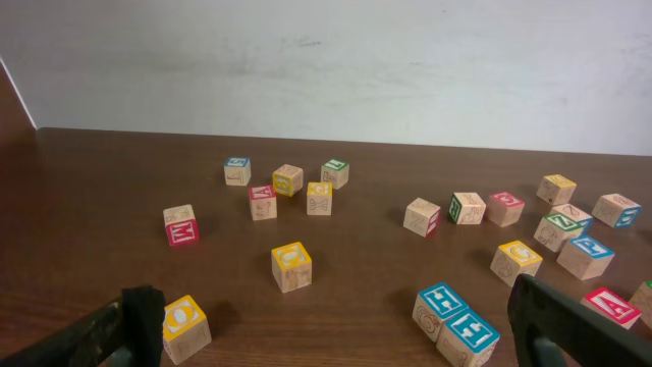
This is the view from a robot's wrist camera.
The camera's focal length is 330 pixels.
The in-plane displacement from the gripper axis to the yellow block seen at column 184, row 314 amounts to 10.8cm left and 12.7cm down.
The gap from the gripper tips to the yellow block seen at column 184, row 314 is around 20.1cm.
